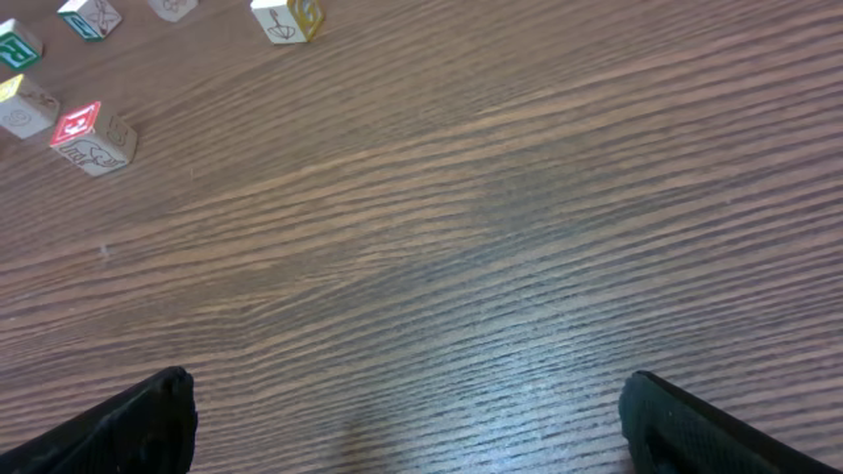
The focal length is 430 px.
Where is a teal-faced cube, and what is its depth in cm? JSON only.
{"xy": [21, 46], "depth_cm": 40.9}
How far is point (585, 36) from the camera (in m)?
0.214
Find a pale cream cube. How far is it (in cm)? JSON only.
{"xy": [28, 104], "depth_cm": 32.0}
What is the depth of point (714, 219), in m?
0.148
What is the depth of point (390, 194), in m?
0.197
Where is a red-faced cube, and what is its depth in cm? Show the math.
Location: (95, 140)
Endpoints: (62, 116), (128, 161)
Size in the image = √((128 − 62)² + (161 − 116)²) = 80 px
Real size ≈ 4.8 cm
Distance = focal length × real size / size in the image = 430 × 4.8 / 80 = 25.8 cm
